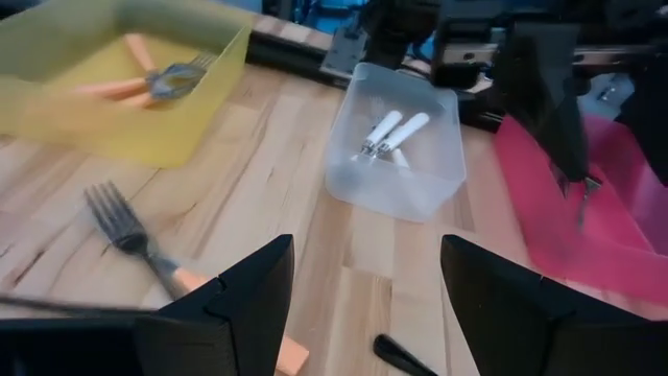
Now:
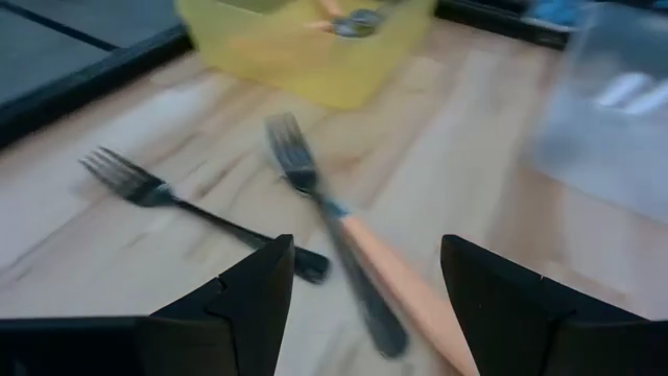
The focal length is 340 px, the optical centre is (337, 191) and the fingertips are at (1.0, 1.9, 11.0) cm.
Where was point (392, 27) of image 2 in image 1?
[209, 82]
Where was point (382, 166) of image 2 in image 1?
[208, 216]
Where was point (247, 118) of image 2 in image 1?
[59, 190]
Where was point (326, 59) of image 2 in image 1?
[143, 121]
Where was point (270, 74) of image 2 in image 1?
[82, 141]
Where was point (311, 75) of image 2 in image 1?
[128, 141]
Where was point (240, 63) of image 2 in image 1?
[44, 131]
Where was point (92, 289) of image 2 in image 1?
out of view
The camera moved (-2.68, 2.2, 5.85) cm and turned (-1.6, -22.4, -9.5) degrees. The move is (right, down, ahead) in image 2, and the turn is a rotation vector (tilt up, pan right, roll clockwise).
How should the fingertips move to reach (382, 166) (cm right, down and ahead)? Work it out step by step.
Same point in image 1: (208, 216)
Lens distortion: small
Corrected for the turn = (208, 216) rotated by (1.6, 22.4, 9.5) degrees = (345, 196)
Shift in x = 345 − 382 = -37 px
Pixels from centre = 345 − 337 = 8 px
Depth = (focal length × move right − pixels from centre × move ahead) ÷ shift = (340 × (-2.68) − 8 × 5.85) ÷ (-37) = (-911.2 − 46.8) ÷ (-37) = -958 ÷ (-37) = 25.9 cm
Right of the camera = (x − centre x) × depth ÷ focal length = (382 − 337) × 25.9 ÷ 340 = 3.4 cm
Down from the camera = (y − centre y) × depth ÷ focal length = (166 − 191) × 25.9 ÷ 340 = -1.9 cm
Offset = (right, down, depth) − fingertips = (3.4, -1.9, 25.9) − (1.0, 1.9, 11.0) = (2.4, -3.8, 14.9) cm
Between the fingers? no
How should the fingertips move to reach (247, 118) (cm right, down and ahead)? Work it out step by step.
Same point in image 1: (59, 190)
Lens distortion: small
Corrected for the turn = (59, 190) rotated by (1.6, 22.4, 9.5) degrees = (237, 154)
Shift in y = 154 − 118 = 36 px
Pixels from centre = 154 − 191 = -37 px
Depth = (focal length × move down − pixels from centre × move ahead) ÷ shift = (340 × 2.2 − (-37) × 5.85) ÷ 36 = (748 − (-216.45)) ÷ 36 = 964.45 ÷ 36 = 26.8 cm
Right of the camera = (x − centre x) × depth ÷ focal length = (247 − 337) × 26.8 ÷ 340 = -7.1 cm
Down from the camera = (y − centre y) × depth ÷ focal length = (118 − 191) × 26.8 ÷ 340 = -5.8 cm
Offset = (right, down, depth) − fingertips = (-7.1, -5.8, 26.8) − (1.0, 1.9, 11.0) = (-8.1, -7.7, 15.8) cm
Between the fingers? no
